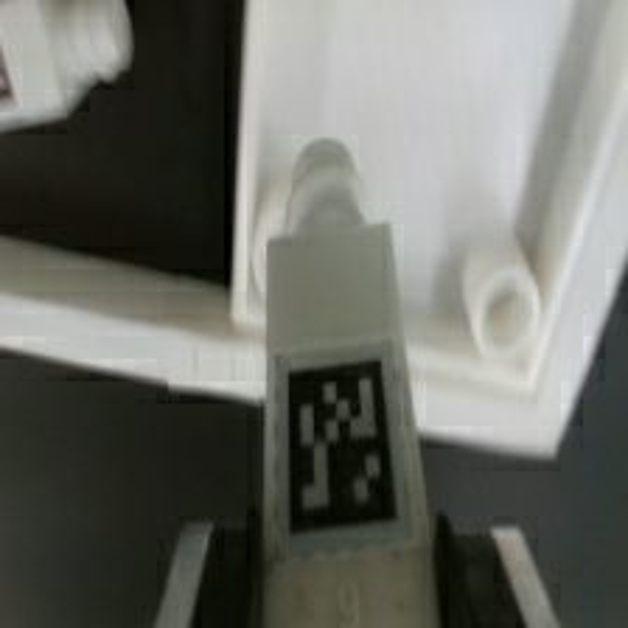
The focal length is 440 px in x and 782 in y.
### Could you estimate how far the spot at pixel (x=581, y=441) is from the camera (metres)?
Approximately 0.292 metres.

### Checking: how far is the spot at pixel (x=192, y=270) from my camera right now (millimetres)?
Its depth is about 250 millimetres.

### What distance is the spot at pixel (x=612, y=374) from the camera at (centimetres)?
27.4 centimetres or so.

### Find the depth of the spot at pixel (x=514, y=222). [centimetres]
It's roughly 24.0 centimetres from the lens.

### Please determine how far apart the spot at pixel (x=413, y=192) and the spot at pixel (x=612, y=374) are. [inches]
Approximately 5.8 inches.

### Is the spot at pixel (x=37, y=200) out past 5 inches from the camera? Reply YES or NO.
YES

